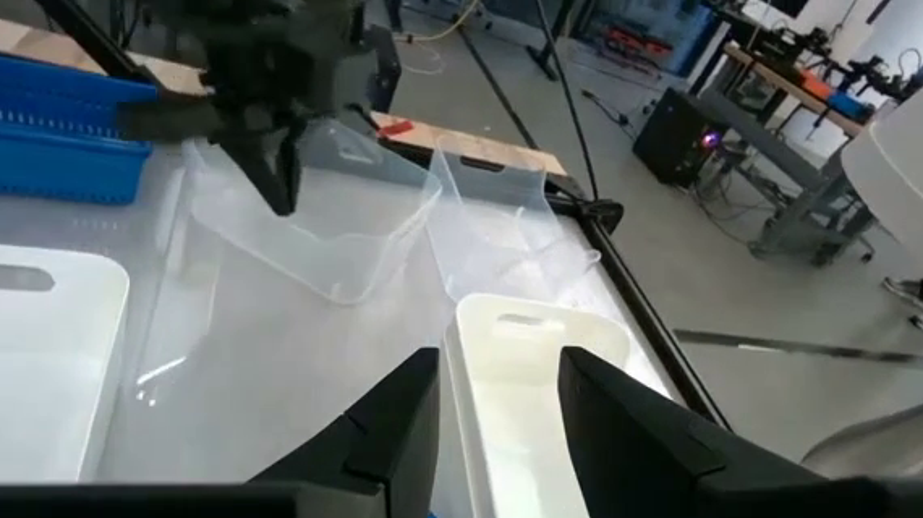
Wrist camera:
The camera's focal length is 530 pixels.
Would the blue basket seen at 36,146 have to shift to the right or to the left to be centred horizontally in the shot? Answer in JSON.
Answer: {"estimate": "right"}
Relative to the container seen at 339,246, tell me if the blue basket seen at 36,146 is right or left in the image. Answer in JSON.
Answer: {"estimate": "left"}
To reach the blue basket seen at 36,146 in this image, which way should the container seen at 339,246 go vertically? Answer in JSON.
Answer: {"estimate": "up"}
